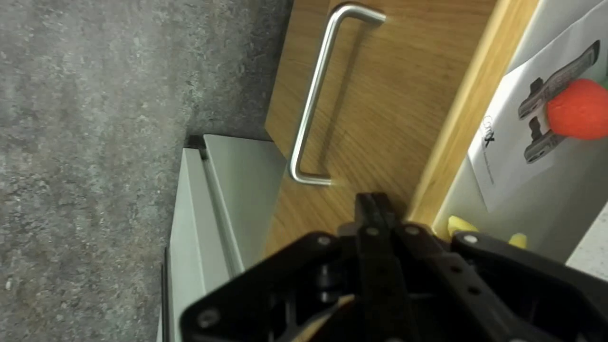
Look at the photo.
[INFO] the spot at pixel 225,280 camera depth: 47 cm
[INFO] depth to the spot at pixel 185,111: 93 cm
[INFO] nearest pick (the spot at pixel 276,263, the spot at pixel 56,48): the spot at pixel 276,263
